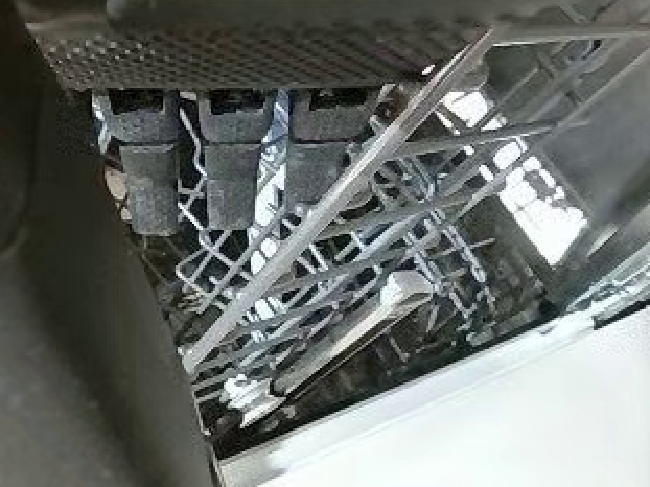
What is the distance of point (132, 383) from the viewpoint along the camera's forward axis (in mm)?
57

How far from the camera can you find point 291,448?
380 mm

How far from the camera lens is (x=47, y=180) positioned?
0.048 m

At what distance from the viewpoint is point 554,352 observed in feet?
1.991

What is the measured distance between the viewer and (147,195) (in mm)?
128

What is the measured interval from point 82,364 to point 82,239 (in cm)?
1.1

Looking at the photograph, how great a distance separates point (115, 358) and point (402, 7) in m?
0.042

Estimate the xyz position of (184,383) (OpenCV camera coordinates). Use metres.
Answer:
(-0.016, 0.016, 0.071)

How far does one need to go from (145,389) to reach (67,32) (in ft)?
0.116

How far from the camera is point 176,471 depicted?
0.065m

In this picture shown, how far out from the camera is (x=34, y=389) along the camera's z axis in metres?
0.048

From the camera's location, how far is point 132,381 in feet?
0.188

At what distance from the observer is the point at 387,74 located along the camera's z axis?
87mm

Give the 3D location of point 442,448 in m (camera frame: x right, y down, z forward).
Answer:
(0.081, 0.143, 0.452)

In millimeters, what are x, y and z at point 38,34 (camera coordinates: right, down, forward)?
(-27, -20, 60)
